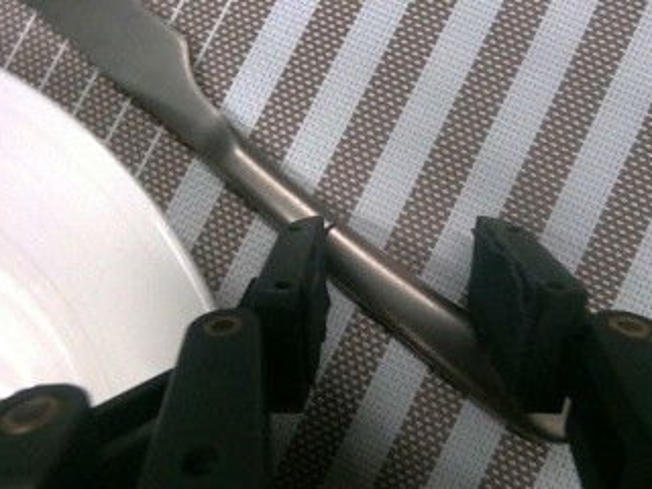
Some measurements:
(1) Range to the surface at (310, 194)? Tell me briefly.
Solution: Estimated at 11.6 cm.
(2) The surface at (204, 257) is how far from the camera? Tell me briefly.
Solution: The depth is 12.0 cm.
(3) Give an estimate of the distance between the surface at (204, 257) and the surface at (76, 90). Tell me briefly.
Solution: Approximately 5.9 cm.
